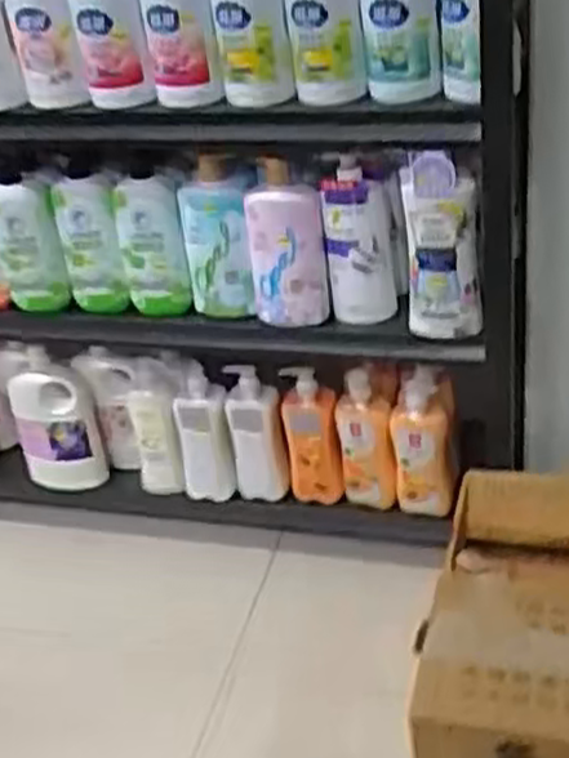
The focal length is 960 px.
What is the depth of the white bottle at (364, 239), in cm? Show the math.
Endpoints: (349, 154), (368, 324)
Physical size ≈ 23.9 cm
Size in the image = √((368 - 349)² + (324 - 154)²) = 171 px
Distance from the camera = focal length × physical size / size in the image = 960 × 23.9 / 171 = 134.2 cm
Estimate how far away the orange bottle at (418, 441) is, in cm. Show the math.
Endpoints: (418, 364), (431, 517)
Physical size ≈ 23.6 cm
Size in the image = √((431 - 418)² + (517 - 364)²) = 154 px
Distance from the camera = focal length × physical size / size in the image = 960 × 23.6 / 154 = 147.1 cm
